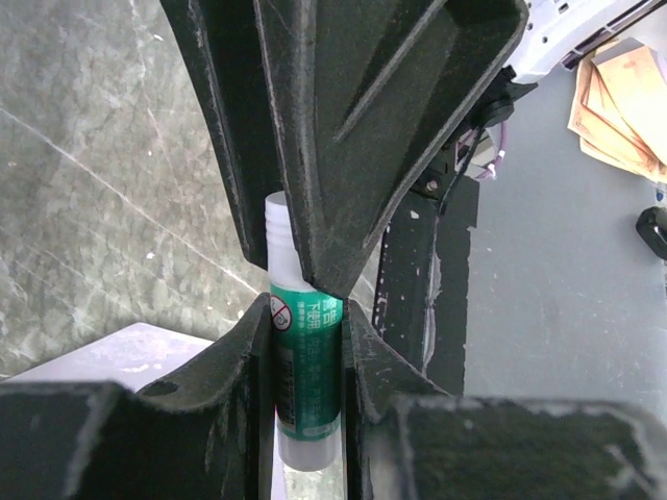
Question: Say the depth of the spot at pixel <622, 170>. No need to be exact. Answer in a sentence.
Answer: In this image, the depth of the spot at pixel <622, 170> is roughly 74 cm.

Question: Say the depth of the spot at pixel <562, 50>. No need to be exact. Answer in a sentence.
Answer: In this image, the depth of the spot at pixel <562, 50> is roughly 40 cm.

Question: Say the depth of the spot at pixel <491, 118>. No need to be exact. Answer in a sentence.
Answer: In this image, the depth of the spot at pixel <491, 118> is roughly 47 cm.

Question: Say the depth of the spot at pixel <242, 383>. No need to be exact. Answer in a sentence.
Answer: In this image, the depth of the spot at pixel <242, 383> is roughly 8 cm.

